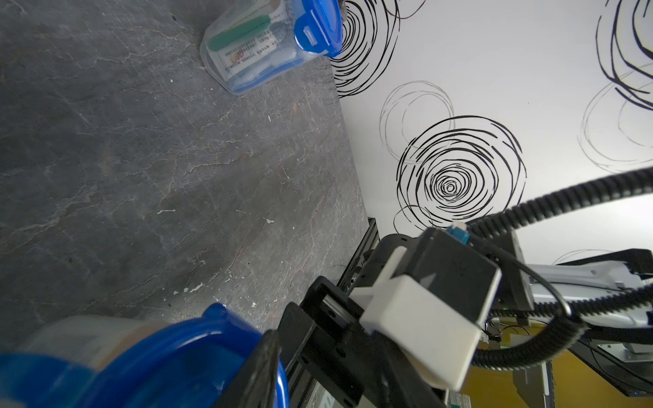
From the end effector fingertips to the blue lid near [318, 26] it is nine inches.
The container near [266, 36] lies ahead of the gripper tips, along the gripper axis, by eight inches.
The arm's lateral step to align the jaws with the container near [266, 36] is two inches to the left.
